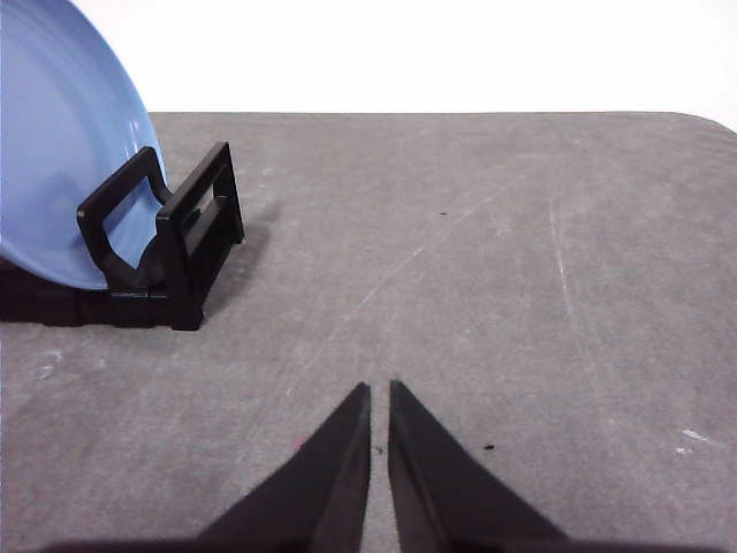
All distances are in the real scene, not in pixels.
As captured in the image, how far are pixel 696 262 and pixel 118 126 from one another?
1.447ft

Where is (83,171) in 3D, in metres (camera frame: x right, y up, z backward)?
(-0.203, 0.072, -0.360)

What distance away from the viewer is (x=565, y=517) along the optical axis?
0.713ft

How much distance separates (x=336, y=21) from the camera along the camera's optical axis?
62.8 centimetres

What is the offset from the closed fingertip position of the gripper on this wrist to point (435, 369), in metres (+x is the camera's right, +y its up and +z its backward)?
(0.031, -0.023, -0.167)

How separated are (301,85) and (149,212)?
364mm

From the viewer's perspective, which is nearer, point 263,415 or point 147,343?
point 263,415

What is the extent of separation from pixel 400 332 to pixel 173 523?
156 millimetres

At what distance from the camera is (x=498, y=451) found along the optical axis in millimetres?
245

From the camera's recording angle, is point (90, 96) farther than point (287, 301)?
Yes

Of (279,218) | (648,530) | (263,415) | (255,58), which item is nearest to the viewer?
(648,530)

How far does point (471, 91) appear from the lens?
0.668 metres

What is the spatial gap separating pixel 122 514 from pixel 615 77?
68.8 centimetres

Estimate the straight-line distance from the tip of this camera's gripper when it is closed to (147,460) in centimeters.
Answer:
16.8

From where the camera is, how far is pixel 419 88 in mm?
668

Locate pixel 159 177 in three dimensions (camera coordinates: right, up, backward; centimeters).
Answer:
(-15.8, 7.0, -37.7)

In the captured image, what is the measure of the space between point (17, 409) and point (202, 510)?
122 mm

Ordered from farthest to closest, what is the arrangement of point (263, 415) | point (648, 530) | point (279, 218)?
1. point (279, 218)
2. point (263, 415)
3. point (648, 530)

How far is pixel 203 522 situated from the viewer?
0.708 ft

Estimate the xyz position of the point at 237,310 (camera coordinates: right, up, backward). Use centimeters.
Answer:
(-9.0, -2.3, -33.4)

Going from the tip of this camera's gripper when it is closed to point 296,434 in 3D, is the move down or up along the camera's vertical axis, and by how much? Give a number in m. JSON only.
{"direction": "down", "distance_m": 0.048}

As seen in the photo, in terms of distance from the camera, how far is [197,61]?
2.151ft

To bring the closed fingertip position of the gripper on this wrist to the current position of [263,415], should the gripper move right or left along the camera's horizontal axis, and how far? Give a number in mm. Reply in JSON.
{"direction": "left", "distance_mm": 59}

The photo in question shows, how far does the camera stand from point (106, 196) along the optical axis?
1.021 ft

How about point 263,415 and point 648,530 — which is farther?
point 263,415

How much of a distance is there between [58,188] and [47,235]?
0.133 feet

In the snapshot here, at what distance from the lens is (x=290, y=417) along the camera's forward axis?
261 mm
